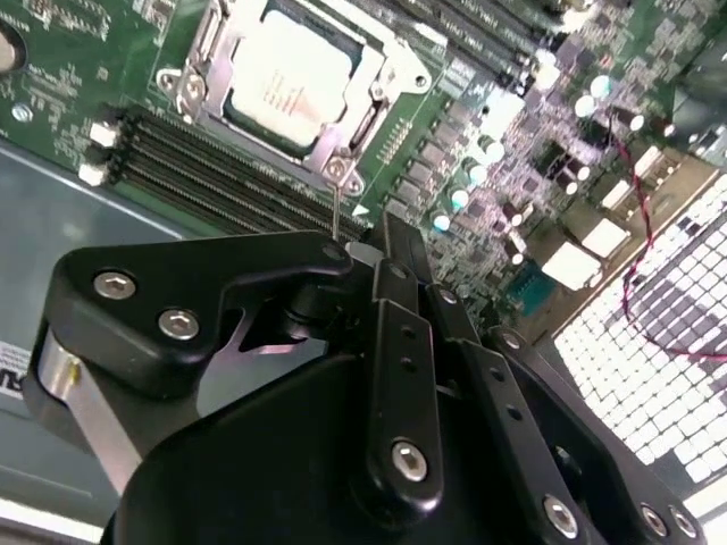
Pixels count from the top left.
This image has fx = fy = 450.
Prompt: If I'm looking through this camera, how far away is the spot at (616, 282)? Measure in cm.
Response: 20.2

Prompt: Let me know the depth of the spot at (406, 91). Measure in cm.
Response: 19.5

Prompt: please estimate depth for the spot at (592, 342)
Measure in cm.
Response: 19.9

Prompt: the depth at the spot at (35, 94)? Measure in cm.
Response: 19.9

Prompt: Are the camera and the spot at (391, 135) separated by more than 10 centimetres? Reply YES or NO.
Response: YES

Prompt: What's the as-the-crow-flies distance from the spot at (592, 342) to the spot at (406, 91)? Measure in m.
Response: 0.138

